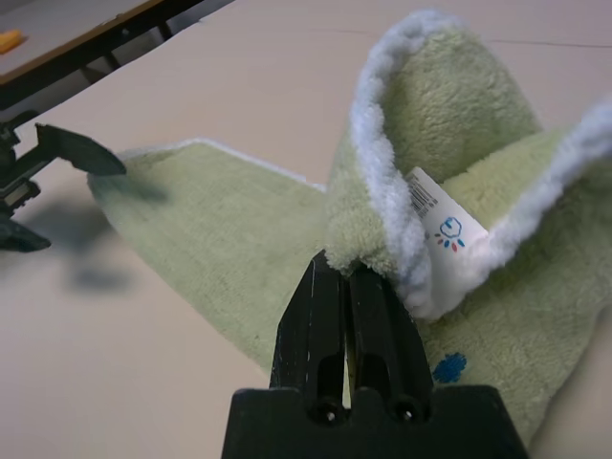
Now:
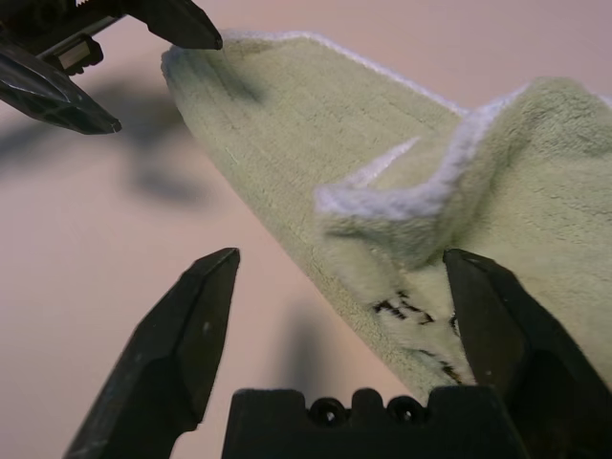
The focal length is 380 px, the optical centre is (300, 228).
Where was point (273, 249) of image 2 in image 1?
[181, 305]
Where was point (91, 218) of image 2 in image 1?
[40, 314]
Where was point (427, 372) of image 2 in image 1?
hidden
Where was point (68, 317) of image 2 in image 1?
[25, 394]
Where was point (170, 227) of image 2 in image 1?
[104, 307]
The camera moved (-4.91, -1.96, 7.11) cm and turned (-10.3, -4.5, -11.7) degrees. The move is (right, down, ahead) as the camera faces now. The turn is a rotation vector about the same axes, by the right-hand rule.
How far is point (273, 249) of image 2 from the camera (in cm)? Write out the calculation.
Match in image 1: (181, 305)
Lens distortion: small
With the camera's turn undone = (181, 305) rotated by (10.3, 4.5, 11.7) degrees = (209, 214)
Disparity in x = 209 - 273 = -64 px
Pixels from centre = 209 - 300 = -91 px
Depth = (focal length · move right - pixels from centre · move ahead) / disparity = (380 · (-4.91) - (-91) · 7.11) / (-64) = (-1865.8 - (-647.01)) / (-64) = -1218.79 / (-64) = 19.0 cm
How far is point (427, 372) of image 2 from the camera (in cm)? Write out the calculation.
Match in image 1: hidden, so can't triangulate
Estimated depth ≈ 13.3 cm
